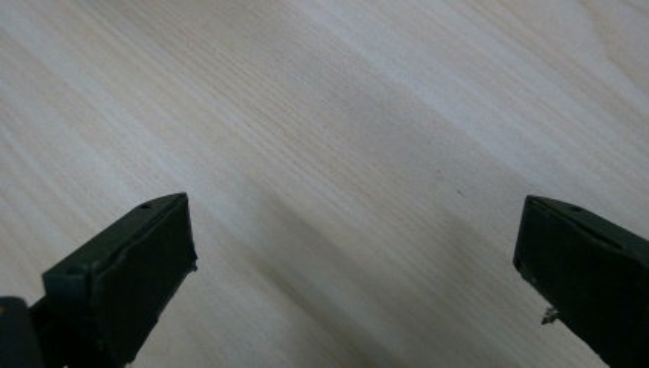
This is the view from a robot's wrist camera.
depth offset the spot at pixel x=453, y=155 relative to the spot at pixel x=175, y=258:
3.9 cm.
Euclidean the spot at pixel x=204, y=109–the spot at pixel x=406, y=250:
9.1 cm.
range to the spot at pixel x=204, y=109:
12.7 cm.
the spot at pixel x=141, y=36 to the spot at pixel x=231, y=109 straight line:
5.0 cm.
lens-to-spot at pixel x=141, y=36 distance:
13.3 cm.
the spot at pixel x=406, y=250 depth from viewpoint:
11.4 cm.
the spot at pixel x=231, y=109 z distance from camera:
12.6 cm.
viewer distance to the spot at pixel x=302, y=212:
11.9 cm.
